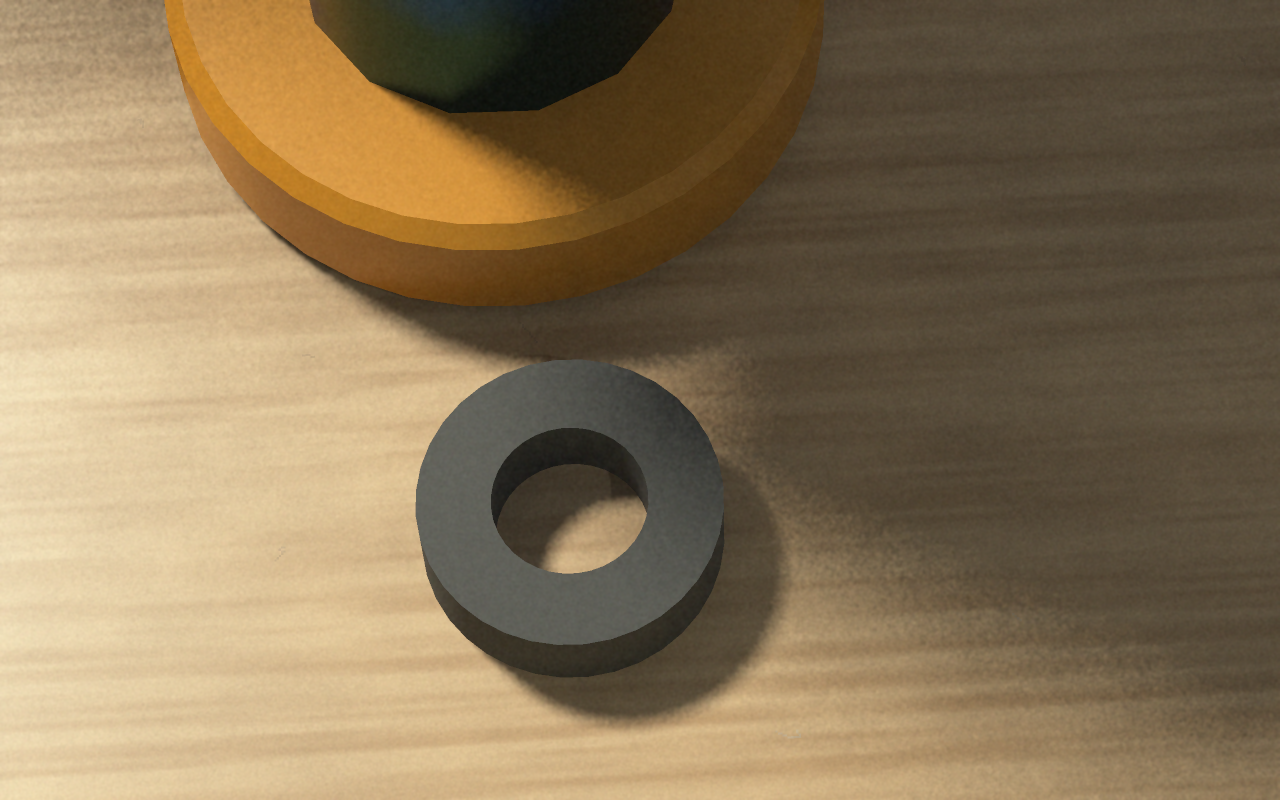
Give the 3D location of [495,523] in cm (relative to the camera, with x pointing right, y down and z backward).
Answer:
(-3.0, 2.5, -85.8)

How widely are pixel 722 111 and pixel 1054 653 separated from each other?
0.429 ft

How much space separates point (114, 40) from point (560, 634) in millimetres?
178

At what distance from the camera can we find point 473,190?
2.799 feet

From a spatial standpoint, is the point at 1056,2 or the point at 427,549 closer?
the point at 427,549

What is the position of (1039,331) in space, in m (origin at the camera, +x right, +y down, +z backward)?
(0.084, -0.014, -0.876)

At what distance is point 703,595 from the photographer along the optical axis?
84.7 cm

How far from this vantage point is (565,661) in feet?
2.751

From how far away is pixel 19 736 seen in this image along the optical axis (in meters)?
0.845

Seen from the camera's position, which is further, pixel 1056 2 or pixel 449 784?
pixel 1056 2

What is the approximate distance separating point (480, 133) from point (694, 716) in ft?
0.420

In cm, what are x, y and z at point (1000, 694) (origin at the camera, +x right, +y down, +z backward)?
(7.3, 6.0, -84.3)

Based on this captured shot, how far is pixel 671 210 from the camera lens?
0.860 m

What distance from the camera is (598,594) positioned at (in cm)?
83.4

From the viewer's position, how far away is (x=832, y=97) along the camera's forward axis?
899 mm

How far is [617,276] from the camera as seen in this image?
0.875m

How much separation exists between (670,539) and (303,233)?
105 millimetres

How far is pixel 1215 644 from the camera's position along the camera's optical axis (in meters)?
0.847

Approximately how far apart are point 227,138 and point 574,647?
0.131m

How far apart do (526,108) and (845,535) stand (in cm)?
11.0
